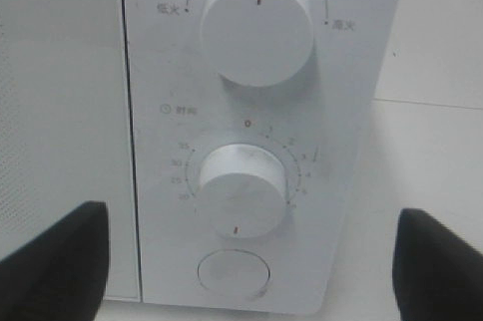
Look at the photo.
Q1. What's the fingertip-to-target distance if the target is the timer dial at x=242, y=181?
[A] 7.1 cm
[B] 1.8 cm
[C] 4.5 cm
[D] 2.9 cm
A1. A

